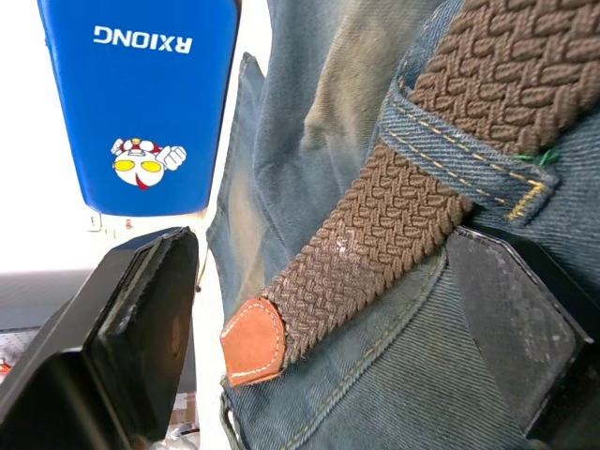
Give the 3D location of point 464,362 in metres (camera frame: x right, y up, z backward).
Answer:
(0.043, -0.036, -0.094)

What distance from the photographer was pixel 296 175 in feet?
0.580

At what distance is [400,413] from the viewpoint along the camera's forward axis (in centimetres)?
11.1

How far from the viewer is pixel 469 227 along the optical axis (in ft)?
0.294

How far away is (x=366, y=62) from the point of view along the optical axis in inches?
4.62

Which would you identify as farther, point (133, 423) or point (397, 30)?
point (397, 30)

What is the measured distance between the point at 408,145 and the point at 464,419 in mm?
73

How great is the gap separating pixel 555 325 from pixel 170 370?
0.226ft

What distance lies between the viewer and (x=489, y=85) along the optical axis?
0.266 feet

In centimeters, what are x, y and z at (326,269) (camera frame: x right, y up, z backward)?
(0.9, -1.6, -12.5)

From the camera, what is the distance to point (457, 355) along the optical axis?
9.6 centimetres

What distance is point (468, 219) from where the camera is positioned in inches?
3.67

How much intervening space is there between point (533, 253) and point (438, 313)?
3.7cm

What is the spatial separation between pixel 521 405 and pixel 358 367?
0.216ft

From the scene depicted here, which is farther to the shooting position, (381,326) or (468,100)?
(381,326)

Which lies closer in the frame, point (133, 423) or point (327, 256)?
point (133, 423)

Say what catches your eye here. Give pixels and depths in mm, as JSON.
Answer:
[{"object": "braided belt", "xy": [394, 225], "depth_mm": 108}]

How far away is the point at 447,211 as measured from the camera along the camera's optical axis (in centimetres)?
9.4
